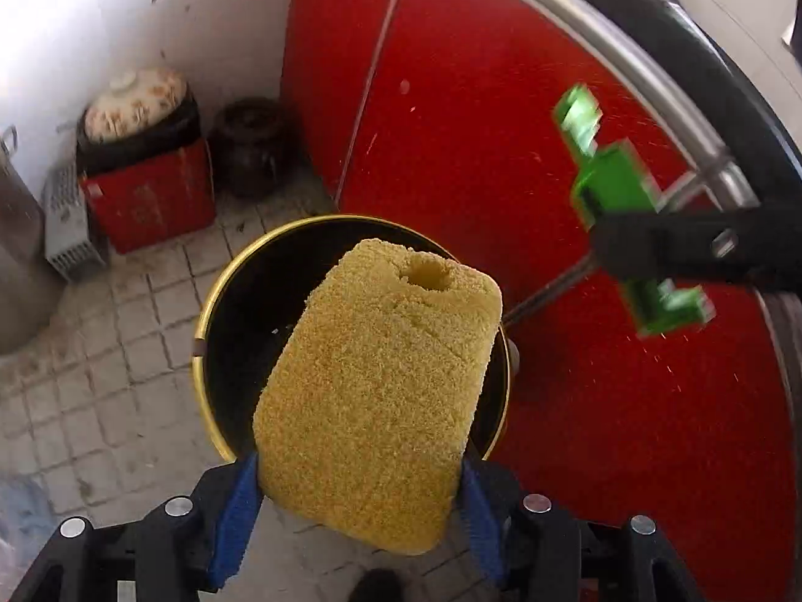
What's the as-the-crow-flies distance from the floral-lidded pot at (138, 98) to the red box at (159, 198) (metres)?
Straight line: 0.22 m.
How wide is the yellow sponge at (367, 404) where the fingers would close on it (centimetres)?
Maybe 6 cm.
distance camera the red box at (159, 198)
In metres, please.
The depth is 0.68 m.
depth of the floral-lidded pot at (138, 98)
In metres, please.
The camera is 0.52 m from the floral-lidded pot at (138, 98).
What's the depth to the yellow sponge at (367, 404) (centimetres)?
Roughly 11 cm.
